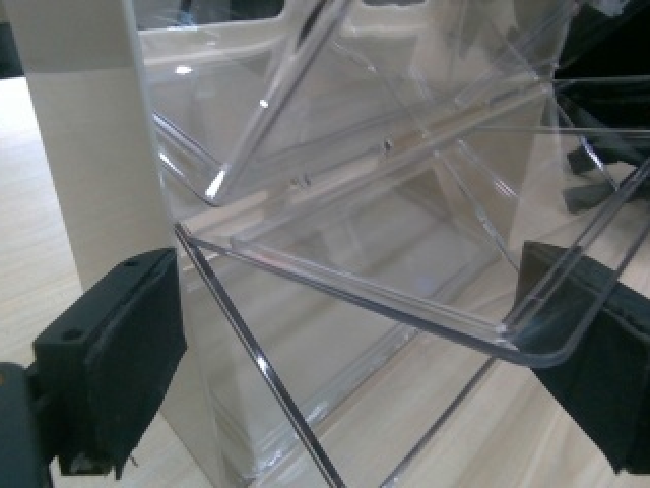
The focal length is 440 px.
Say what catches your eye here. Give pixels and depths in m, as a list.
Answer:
- white side panel (92, 143): 0.129 m

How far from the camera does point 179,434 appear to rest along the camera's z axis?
190 mm

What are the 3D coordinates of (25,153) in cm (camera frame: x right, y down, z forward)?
(-22.8, -6.9, 32.4)

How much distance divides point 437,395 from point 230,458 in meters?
0.116

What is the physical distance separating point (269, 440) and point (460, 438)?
0.312 ft

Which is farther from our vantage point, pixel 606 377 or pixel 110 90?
pixel 110 90

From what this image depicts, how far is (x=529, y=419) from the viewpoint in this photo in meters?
0.236

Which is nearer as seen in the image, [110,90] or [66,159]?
[110,90]

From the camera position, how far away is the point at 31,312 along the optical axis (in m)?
0.224

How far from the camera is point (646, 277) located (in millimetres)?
351

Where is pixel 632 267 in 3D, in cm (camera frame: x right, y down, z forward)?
(24.3, 1.8, 35.8)

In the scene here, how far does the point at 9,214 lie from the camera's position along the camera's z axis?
27.4cm

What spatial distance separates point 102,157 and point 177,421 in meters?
0.116

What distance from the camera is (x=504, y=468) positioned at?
212 mm

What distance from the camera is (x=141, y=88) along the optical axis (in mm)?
99

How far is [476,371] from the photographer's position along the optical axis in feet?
0.828

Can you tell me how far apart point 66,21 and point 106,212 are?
54mm

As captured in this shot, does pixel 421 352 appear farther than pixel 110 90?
Yes
